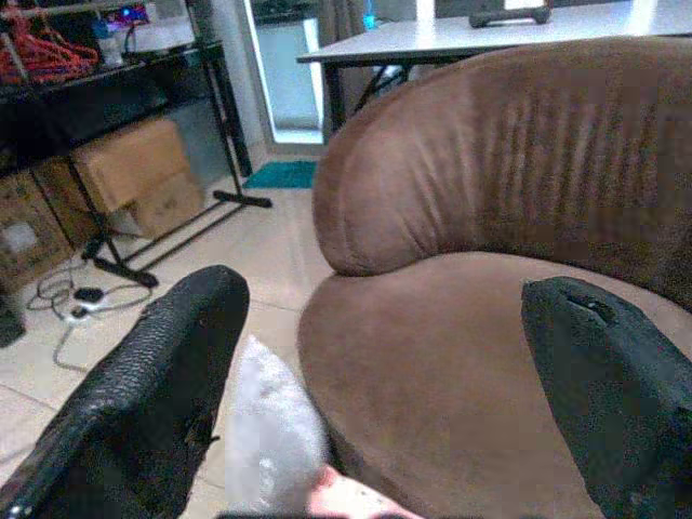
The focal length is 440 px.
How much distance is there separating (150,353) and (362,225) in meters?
0.748

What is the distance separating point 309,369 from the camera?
70.4cm

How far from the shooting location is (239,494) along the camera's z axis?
645 mm

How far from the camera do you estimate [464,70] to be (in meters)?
0.847

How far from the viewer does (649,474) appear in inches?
2.47

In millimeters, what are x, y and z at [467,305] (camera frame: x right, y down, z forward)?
(188, 76, 716)

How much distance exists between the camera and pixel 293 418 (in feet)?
2.022

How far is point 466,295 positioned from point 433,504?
1.099 ft

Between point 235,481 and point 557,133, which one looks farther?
point 557,133

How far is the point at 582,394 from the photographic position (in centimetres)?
7.9

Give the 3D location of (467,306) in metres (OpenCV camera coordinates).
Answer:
(0.188, 0.077, 0.716)

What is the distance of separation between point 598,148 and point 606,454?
78.7 centimetres

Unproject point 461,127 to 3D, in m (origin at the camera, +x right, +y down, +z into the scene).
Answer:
(0.206, -0.248, 0.827)

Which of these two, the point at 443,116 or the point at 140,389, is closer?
the point at 140,389

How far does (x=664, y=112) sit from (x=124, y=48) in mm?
1927

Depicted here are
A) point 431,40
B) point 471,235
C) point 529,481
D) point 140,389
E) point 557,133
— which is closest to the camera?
point 140,389

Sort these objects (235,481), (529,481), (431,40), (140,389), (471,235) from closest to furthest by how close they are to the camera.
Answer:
(140,389)
(529,481)
(235,481)
(471,235)
(431,40)

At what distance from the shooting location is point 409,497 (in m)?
0.541

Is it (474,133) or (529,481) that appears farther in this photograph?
(474,133)

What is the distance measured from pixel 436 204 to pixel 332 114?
0.503 metres

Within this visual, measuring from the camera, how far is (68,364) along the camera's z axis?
1.311 m

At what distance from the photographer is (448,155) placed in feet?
2.732
